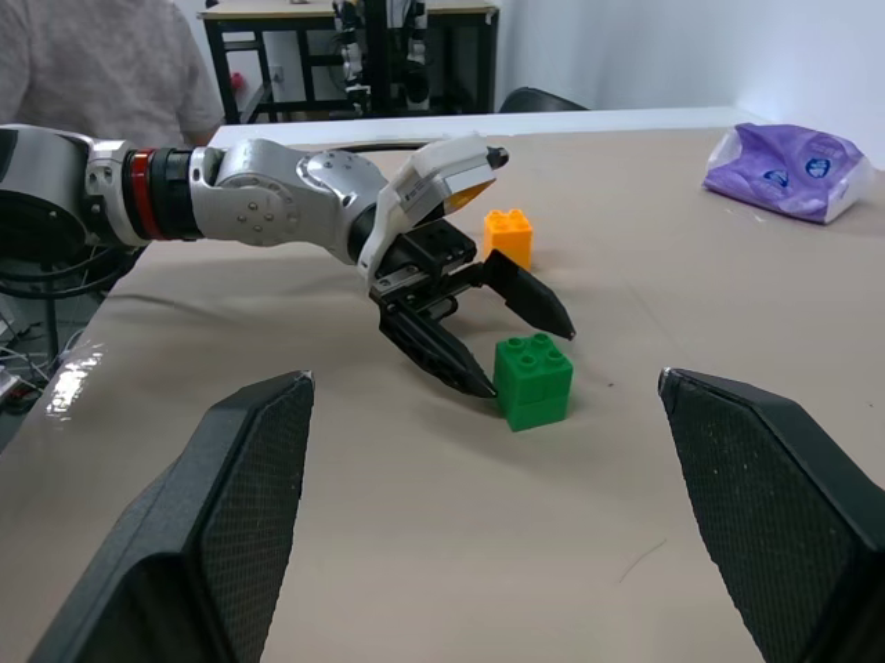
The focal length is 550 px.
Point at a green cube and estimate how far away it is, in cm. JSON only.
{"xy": [533, 381], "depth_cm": 27.1}
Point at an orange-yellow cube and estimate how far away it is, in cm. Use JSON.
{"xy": [508, 235], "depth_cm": 39.7}
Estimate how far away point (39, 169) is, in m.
0.300
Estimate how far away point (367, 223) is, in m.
0.328
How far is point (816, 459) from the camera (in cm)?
6.7
